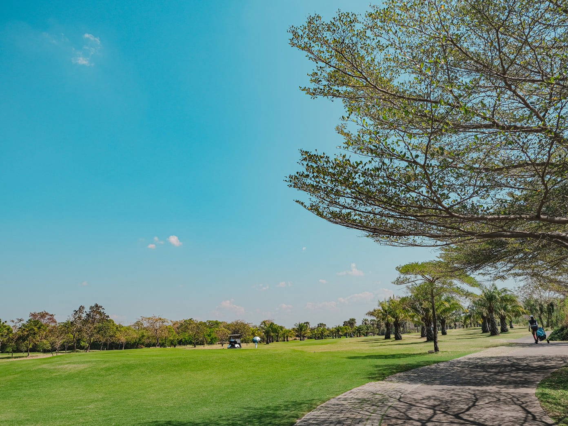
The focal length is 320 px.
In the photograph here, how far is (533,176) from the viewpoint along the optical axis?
7.76 m

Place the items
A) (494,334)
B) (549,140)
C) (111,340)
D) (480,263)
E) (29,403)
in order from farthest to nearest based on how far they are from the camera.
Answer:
(111,340) > (494,334) > (480,263) > (29,403) > (549,140)

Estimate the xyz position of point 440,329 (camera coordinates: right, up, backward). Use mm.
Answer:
(30840, -23122, -64015)

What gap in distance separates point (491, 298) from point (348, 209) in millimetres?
38057

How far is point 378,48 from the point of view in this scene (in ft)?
25.5

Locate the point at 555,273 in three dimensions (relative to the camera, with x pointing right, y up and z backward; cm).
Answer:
(1432, -318, -1728)

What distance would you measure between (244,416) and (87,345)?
194 ft

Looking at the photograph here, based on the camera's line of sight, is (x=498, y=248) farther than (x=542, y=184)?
Yes

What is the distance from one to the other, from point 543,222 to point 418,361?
10.4 m

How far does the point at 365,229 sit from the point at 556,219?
14.6ft

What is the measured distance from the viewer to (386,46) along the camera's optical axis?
25.5 ft

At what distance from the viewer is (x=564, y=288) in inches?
814

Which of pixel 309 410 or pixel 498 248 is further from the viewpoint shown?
pixel 498 248

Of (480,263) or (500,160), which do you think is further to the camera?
(480,263)

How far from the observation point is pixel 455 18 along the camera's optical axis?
23.6 feet

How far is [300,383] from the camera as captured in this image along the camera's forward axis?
1188 centimetres

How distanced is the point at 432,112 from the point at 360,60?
2427 millimetres

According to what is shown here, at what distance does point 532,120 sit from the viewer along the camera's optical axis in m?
6.96

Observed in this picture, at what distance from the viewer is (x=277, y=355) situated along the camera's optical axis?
2154 centimetres

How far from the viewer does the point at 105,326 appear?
54158mm

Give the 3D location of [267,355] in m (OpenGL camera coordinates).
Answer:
(-1.16, -9.53, -21.25)

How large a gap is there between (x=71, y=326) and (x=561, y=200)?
6329 centimetres

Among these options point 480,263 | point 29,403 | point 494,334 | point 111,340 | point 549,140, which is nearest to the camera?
point 549,140
